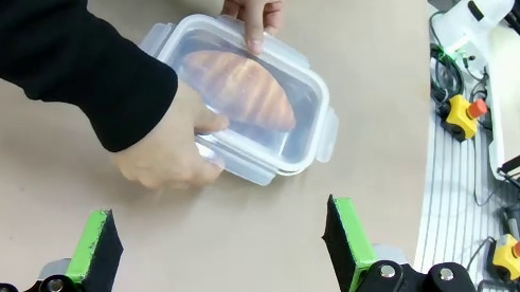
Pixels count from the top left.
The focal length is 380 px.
Compute the depth of the container located at (272, 138) in camera coordinates. Tell me briefly.

Around 42.0 cm.

Compute the depth of the croissant located at (237, 85) in camera coordinates. Tell me briefly.

Around 42.1 cm.

Does the croissant located at (237, 85) measure less than 12 cm from side to side? Answer yes or no.

Yes

Check the length of the croissant located at (237, 85). Tell me briefly.

Maybe 12.8 cm.

